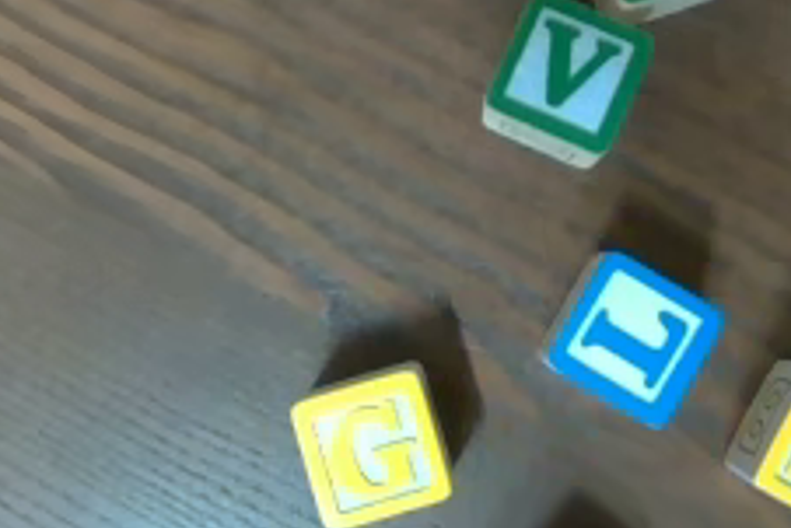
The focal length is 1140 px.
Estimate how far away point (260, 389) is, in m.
0.288
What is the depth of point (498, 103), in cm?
25.9
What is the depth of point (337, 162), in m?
0.290
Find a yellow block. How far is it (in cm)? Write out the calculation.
Position in the image: (369, 442)
Endpoints: (353, 383), (391, 514)
Size in the image = sqrt((391 - 353)^2 + (514 - 383)^2) = 136 px
Real size ≈ 3.0 cm
Distance from the camera = focal length * real size / size in the image = 1140 * 3.0 / 136 = 25.1 cm
